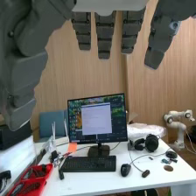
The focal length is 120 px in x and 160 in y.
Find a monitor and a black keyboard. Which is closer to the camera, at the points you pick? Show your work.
Monitor: pixel (96, 117), depth ≈ 110.6 cm
Black keyboard: pixel (88, 163), depth ≈ 96.0 cm
Comparison: 96.0 < 110.6
Closer: black keyboard
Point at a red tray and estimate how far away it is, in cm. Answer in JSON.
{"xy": [32, 179], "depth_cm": 85.0}
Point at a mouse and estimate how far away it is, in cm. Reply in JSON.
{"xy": [125, 170], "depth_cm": 82.3}
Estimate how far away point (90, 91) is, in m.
2.88
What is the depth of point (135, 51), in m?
2.59
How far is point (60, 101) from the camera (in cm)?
288.0
